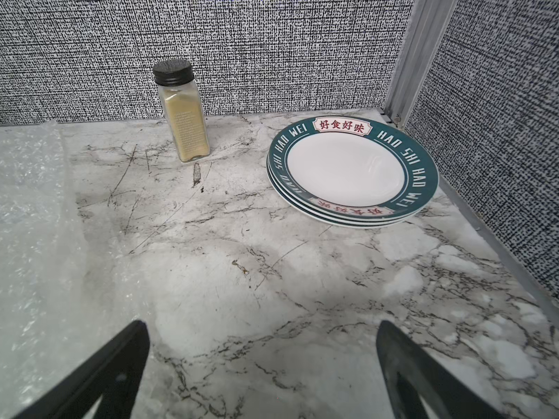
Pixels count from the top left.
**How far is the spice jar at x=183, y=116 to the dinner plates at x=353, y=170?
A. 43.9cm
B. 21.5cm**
B

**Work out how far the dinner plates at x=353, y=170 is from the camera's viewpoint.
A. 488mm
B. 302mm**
B

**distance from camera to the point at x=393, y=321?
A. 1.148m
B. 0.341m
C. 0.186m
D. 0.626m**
C

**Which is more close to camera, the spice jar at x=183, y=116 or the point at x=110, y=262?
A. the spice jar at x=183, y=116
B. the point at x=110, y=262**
B

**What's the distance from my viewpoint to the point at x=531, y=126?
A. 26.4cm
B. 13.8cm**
A

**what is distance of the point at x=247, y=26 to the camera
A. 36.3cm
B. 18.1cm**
A

